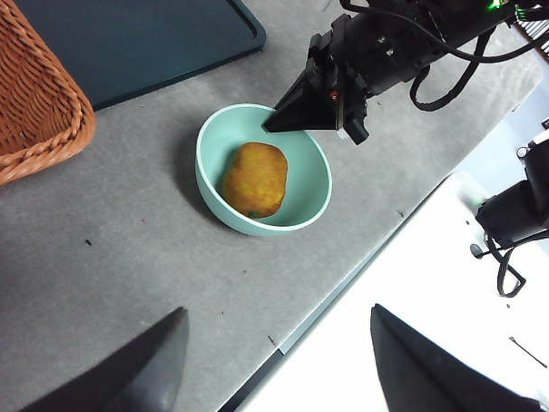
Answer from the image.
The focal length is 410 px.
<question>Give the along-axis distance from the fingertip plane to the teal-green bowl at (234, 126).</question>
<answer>Looks like 27.4 centimeters.</answer>
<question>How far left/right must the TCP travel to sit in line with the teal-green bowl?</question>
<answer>About 4.3 centimeters to the left.</answer>
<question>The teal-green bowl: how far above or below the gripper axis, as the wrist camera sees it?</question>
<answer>Offset is 1.8 centimeters up.</answer>
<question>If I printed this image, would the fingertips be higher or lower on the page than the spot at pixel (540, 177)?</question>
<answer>The fingertips are lower in the image.</answer>
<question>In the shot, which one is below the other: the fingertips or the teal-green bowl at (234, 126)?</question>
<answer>The fingertips appear below the teal-green bowl at (234, 126) in the shot.</answer>
